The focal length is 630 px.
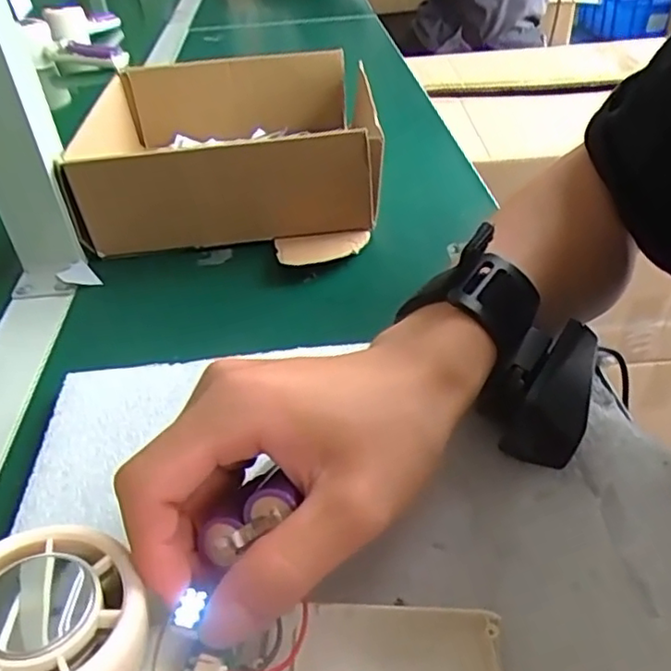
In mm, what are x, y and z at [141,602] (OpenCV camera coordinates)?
(-55, 75, 177)

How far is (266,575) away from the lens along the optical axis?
0.180 meters

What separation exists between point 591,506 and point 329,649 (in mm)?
118

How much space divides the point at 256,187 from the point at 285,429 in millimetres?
262

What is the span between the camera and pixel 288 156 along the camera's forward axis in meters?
0.401

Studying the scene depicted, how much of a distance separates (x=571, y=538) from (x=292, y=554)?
12.0 centimetres

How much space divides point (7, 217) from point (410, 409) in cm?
32.7

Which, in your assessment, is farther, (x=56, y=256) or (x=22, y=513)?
(x=56, y=256)

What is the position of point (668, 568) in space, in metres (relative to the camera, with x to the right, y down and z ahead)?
(0.120, 0.084, 0.225)

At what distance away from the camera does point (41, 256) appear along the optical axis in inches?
16.54

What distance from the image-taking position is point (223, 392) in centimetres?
18.6

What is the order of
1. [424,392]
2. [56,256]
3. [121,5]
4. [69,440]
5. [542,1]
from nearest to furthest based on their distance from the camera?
[424,392]
[69,440]
[56,256]
[542,1]
[121,5]

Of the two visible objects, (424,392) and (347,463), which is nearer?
(347,463)

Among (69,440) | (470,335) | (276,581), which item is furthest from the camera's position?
(69,440)

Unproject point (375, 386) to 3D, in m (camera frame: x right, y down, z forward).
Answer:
(0.014, 0.017, 0.211)

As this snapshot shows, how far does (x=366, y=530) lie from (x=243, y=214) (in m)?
0.281

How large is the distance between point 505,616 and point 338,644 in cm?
6.1

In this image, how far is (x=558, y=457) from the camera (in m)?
0.256

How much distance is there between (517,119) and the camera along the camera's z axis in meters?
0.885

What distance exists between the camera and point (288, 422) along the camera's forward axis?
186 mm

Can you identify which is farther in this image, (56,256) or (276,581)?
(56,256)

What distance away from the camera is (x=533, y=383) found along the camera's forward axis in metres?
0.260

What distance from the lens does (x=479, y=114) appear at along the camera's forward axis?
0.867m
